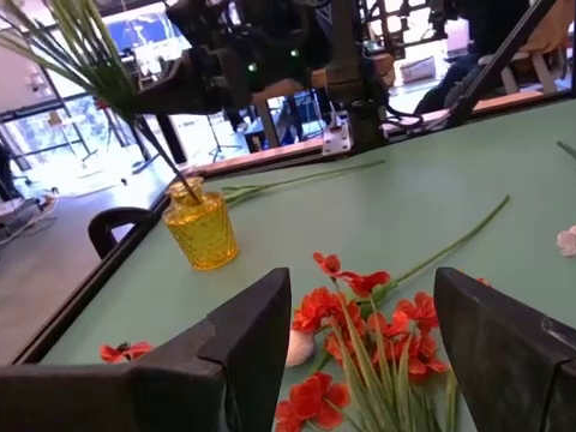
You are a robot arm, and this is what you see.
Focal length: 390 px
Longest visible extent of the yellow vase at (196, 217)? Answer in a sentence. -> A ruler laid along the yellow vase at (196, 217) would read about 93 mm.
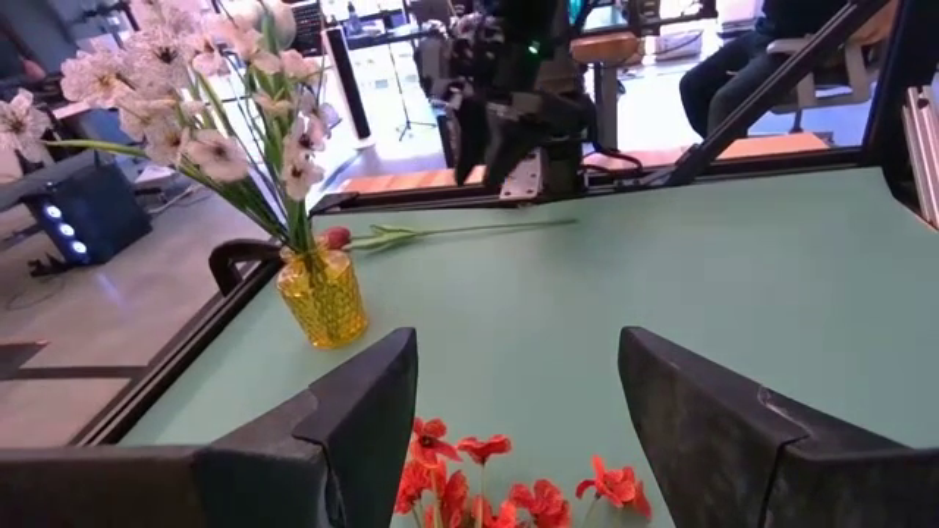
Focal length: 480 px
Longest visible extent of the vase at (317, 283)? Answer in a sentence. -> A ruler laid along the vase at (317, 283) would read about 95 mm.
